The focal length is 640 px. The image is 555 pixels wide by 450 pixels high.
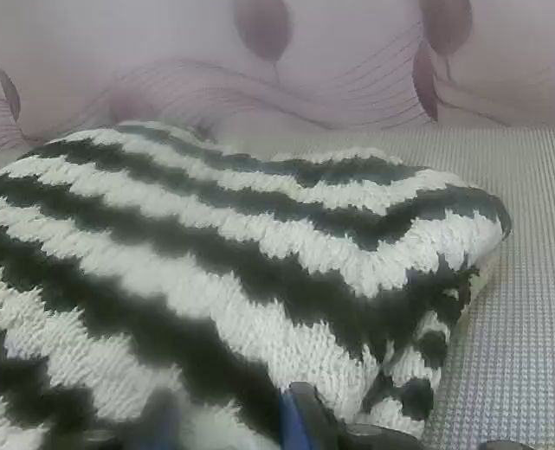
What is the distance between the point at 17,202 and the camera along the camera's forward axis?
0.209 m

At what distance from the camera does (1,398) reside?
0.142 meters

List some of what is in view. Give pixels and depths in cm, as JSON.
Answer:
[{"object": "knit garment", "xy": [186, 264], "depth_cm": 17.9}]

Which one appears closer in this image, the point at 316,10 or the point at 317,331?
the point at 317,331

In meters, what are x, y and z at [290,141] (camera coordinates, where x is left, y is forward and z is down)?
(-0.011, 0.511, -0.066)

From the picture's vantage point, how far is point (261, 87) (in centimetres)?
54.9

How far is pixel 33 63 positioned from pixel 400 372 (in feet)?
1.782

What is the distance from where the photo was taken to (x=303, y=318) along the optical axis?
159 mm

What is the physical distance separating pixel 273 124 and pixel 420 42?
151mm

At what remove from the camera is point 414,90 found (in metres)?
0.498

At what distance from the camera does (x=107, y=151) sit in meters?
0.241

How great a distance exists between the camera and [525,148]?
0.426 meters

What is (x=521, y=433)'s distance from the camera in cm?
18.9

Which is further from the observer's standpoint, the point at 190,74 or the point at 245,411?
the point at 190,74

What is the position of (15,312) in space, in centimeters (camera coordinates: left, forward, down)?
(7.0, 16.2, 2.3)

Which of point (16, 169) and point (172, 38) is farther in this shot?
point (172, 38)

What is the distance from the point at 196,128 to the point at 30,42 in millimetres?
187

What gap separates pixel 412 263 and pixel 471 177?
230 millimetres
